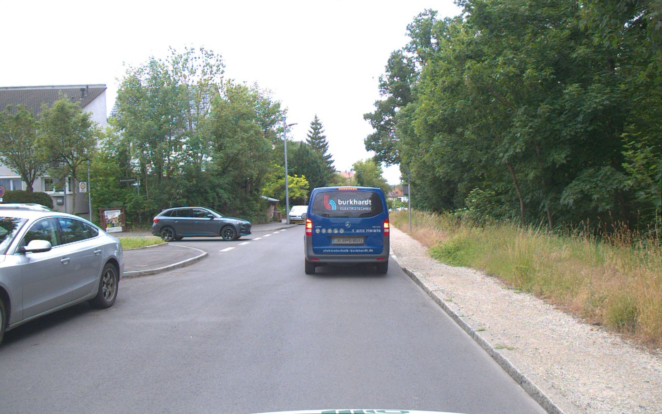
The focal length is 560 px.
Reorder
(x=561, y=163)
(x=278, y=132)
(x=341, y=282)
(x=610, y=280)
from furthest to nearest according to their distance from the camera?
(x=278, y=132), (x=561, y=163), (x=341, y=282), (x=610, y=280)

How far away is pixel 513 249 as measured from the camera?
1177 cm

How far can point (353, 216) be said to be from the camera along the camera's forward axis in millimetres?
11666

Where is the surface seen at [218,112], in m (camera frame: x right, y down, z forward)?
(-8.08, -5.96, 38.23)

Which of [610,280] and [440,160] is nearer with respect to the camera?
[610,280]

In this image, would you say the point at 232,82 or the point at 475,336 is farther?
the point at 232,82

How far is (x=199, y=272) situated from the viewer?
43.0ft

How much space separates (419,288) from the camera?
33.1 feet

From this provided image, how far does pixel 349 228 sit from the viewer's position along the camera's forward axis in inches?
458

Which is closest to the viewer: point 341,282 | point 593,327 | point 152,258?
point 593,327

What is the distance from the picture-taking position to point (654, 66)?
360 inches

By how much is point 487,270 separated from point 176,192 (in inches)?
1007

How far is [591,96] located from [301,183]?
4670 centimetres

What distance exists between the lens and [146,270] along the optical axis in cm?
1244

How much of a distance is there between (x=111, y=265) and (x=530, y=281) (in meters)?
6.74

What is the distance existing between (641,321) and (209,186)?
3173 cm

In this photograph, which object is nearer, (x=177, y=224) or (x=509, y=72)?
(x=509, y=72)

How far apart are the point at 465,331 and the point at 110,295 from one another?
5.12 metres

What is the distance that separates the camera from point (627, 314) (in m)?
6.20

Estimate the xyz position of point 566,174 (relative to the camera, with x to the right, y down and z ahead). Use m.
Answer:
(8.78, -1.05, 21.25)

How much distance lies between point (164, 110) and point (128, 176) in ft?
15.0

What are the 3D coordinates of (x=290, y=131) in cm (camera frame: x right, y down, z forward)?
(-364, -538, 4395)

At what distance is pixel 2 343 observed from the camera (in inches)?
223
